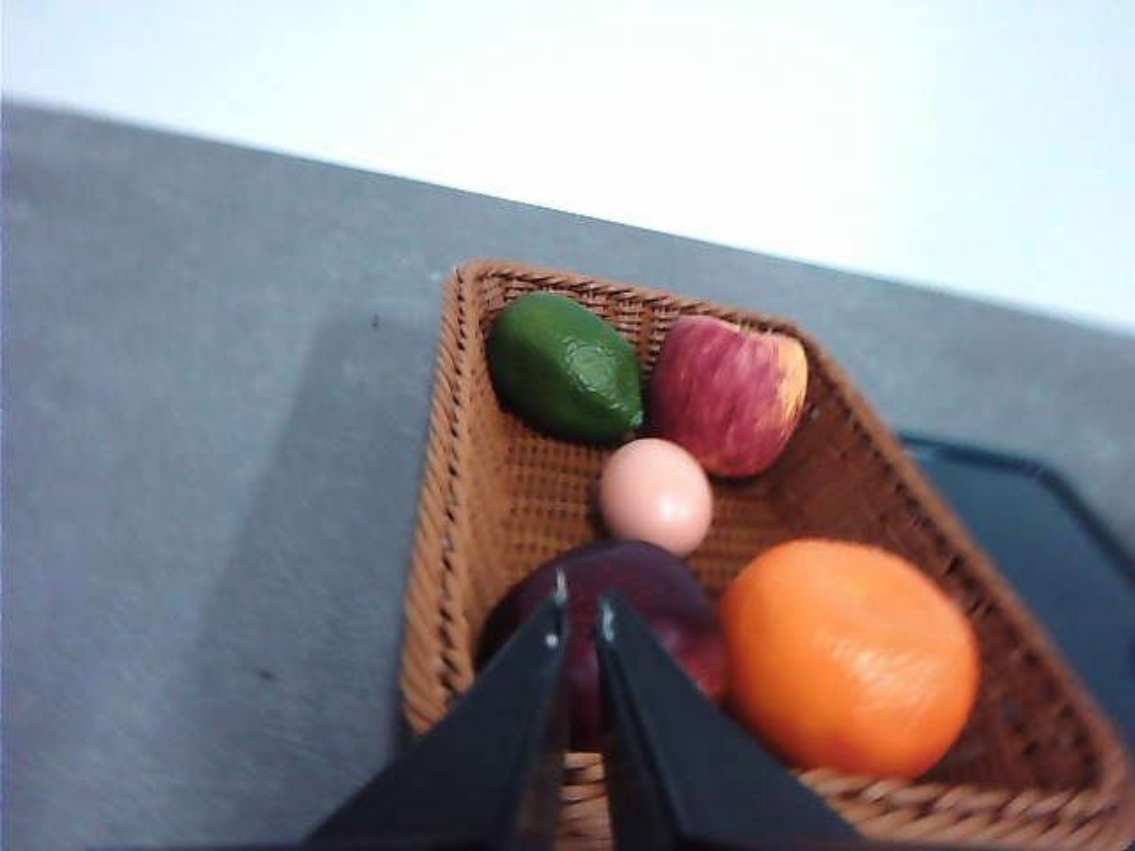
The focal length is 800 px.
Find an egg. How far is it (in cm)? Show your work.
Location: (658, 497)
Edges: (601, 478), (714, 510)
Span in pixels = √((714 - 601)² + (510 - 478)²) = 117 px
True span ≈ 4.5 cm
Distance = focal length · true span / span in pixels = 800 · 4.5 / 117 = 30.8 cm
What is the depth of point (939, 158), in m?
0.732
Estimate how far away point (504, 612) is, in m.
0.219
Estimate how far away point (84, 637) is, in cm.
24.1
